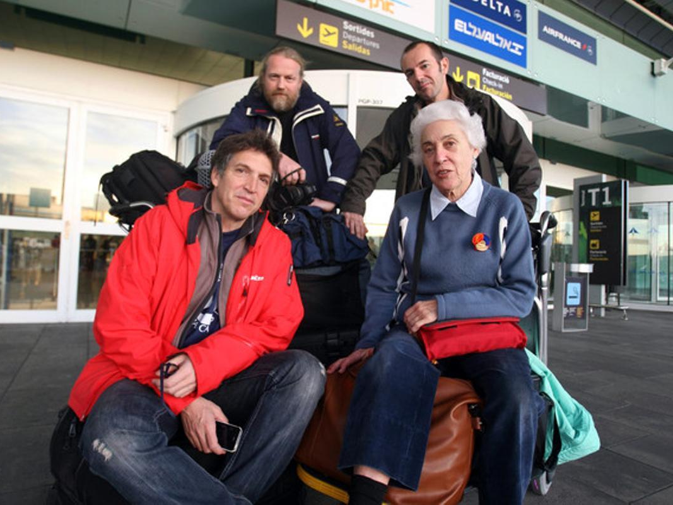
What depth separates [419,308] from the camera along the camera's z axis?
5.26 feet

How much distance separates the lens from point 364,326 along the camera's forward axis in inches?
72.5

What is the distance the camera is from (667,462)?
2.41 metres

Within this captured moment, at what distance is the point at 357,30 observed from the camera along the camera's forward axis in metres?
5.09

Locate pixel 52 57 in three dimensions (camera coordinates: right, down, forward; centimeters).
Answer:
(-400, -275, 624)

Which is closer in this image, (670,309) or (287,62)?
(287,62)

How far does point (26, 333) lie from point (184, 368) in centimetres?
516

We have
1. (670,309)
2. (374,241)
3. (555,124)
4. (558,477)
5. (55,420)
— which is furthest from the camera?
(670,309)

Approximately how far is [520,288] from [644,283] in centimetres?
1442

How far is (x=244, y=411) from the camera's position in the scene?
162 centimetres

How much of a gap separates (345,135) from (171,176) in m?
1.01

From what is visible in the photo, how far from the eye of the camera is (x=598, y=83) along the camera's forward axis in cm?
764

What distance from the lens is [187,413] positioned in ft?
4.80

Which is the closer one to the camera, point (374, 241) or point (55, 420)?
point (55, 420)

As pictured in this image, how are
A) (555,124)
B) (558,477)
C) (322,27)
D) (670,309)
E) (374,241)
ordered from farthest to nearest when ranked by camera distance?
(670,309)
(555,124)
(374,241)
(322,27)
(558,477)

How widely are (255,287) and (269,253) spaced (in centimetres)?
16

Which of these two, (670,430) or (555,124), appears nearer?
(670,430)

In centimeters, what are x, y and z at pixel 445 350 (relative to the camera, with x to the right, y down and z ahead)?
(37, 33, 151)

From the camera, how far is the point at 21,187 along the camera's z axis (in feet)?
20.2

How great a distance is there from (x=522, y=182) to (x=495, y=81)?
441 cm

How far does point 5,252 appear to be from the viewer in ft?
19.9

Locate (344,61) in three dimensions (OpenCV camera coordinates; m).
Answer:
(0.12, -2.89, 6.74)

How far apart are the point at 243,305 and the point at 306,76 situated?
4.48 m
